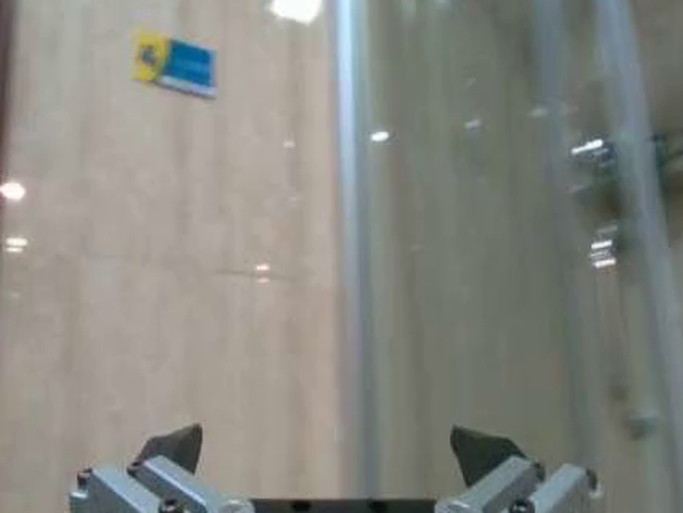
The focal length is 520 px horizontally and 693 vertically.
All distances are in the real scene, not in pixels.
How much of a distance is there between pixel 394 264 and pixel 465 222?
13.6 cm

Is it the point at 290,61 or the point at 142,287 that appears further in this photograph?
the point at 290,61

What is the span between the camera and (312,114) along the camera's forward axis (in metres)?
0.90

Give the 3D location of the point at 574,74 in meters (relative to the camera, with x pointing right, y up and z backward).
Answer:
(0.254, 0.149, -0.594)

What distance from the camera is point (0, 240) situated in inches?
23.71

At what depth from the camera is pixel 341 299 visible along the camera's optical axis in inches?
33.68

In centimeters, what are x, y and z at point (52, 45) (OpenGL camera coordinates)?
(-39.0, 21.3, -68.0)

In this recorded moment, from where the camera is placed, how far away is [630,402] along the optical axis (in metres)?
0.51

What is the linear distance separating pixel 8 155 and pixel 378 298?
1.747 ft

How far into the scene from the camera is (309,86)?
90.9cm

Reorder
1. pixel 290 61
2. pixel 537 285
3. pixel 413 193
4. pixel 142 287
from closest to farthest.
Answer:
1. pixel 537 285
2. pixel 142 287
3. pixel 413 193
4. pixel 290 61

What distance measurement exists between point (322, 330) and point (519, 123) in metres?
0.37

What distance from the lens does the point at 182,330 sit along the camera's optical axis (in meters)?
0.71

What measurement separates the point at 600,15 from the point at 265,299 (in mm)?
504

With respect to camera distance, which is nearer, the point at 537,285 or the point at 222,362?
the point at 537,285

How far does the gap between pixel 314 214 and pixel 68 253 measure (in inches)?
14.96

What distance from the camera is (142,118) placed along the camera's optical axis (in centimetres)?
73.2

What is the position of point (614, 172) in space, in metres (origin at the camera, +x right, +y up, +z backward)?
(0.281, 0.065, -0.563)

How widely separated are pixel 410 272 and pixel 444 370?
12.5 cm

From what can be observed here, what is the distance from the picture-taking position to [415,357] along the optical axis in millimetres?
740

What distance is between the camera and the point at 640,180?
21.52 inches

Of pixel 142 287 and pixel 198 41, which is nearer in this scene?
pixel 142 287

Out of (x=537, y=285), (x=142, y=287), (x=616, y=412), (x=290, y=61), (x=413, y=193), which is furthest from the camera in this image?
(x=290, y=61)
